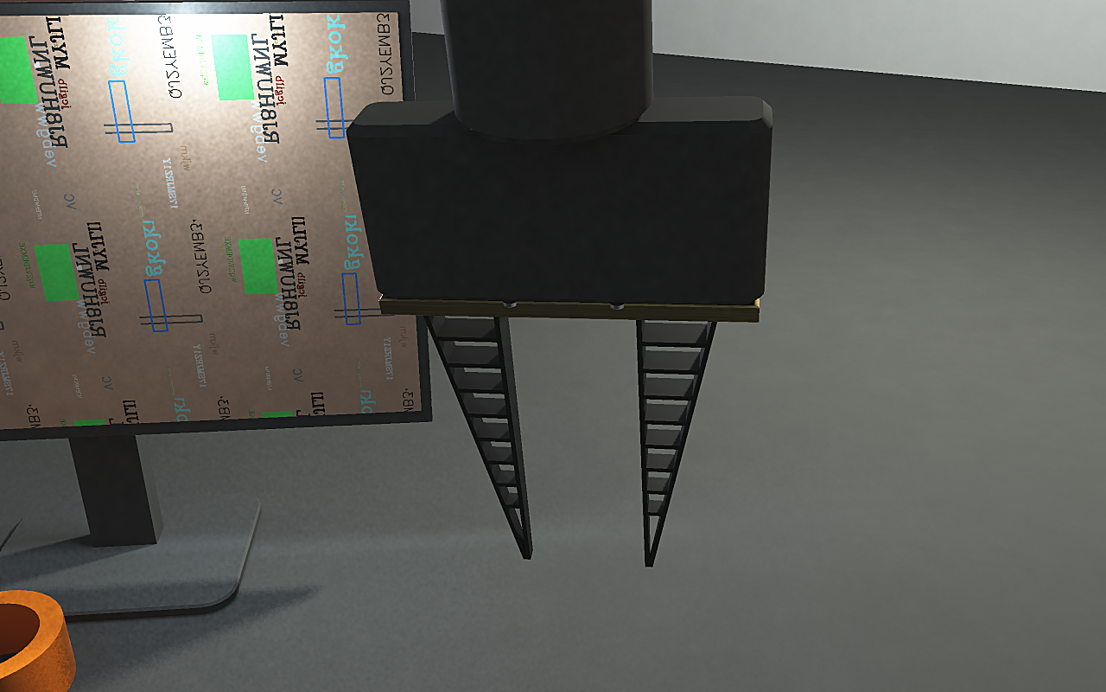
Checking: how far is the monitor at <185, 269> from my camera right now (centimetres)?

78.7

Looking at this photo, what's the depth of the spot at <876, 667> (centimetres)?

77.5

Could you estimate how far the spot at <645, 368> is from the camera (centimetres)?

32.8

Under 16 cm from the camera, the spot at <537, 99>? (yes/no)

no

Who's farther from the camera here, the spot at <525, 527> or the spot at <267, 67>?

spot at <267, 67>

